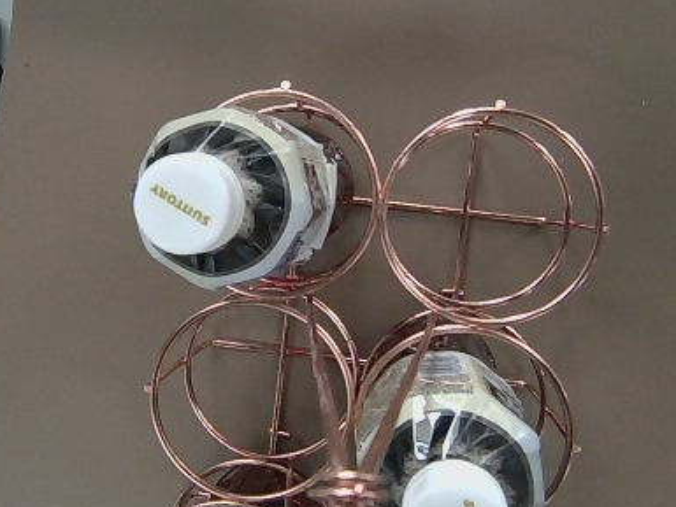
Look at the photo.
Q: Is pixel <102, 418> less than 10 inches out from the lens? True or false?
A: False
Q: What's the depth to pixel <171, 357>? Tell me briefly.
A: 17.9 inches from the camera.
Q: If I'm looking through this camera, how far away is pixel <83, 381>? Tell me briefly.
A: Looks like 18.0 inches.
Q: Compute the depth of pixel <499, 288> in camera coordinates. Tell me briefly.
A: Maybe 17.5 inches.
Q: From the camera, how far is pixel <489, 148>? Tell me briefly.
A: It's about 17.3 inches away.
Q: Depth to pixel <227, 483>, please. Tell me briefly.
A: The camera is 16.4 inches from pixel <227, 483>.
